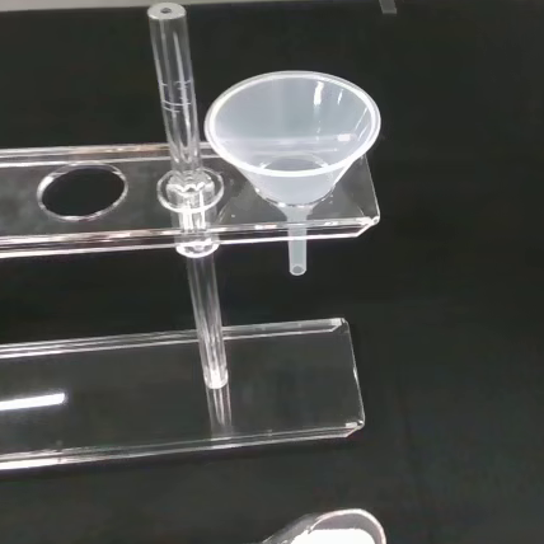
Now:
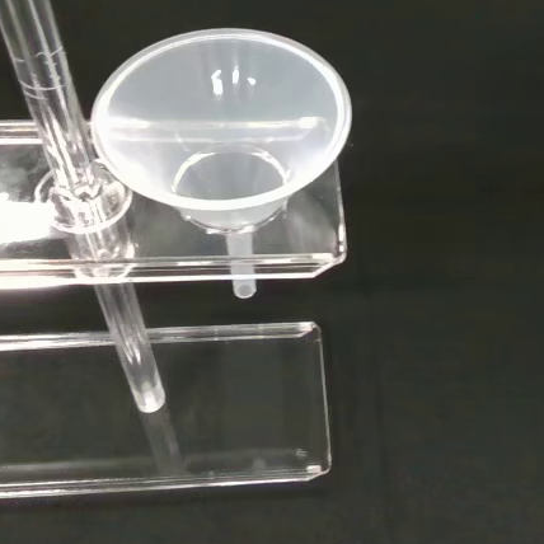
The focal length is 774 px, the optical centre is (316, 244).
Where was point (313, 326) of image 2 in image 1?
[342, 321]
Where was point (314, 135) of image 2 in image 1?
[350, 144]
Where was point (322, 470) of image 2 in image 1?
[357, 426]
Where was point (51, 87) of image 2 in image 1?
[181, 103]
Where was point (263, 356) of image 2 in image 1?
[303, 346]
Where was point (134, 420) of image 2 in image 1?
[203, 395]
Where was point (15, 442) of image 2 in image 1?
[109, 415]
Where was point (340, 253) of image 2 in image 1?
[375, 220]
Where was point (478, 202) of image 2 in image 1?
[469, 228]
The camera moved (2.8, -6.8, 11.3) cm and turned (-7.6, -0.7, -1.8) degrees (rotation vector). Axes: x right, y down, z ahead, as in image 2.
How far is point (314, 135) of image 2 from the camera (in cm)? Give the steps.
Match in image 1: (350, 144)
Lens distortion: small
Without the rotation = (350, 144) rotated by (7.6, 0.7, 1.8) degrees = (365, 38)
Parallax in y = 38 - 135 = -97 px
Pixels from centre = 38 - 244 = -206 px
Depth = (focal length × move down - pixels from centre × move ahead) / parallax = (774 × (-6.8) - (-206) × 11.3) / (-97) = (-5263.2 - (-2327.8)) / (-97) = -2935.4 / (-97) = 30.3 cm
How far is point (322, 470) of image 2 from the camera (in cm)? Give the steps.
Match in image 1: (357, 426)
Lens distortion: small
Without the rotation = (357, 426) rotated by (7.6, 0.7, 1.8) degrees = (361, 322)
Parallax in y = 322 - 470 = -148 px
Pixels from centre = 322 - 244 = 78 px
Depth = (focal length × move down - pixels from centre × move ahead) / parallax = (774 × (-6.8) - 78 × 11.3) / (-148) = (-5263.2 - 881.4) / (-148) = -6144.6 / (-148) = 41.5 cm
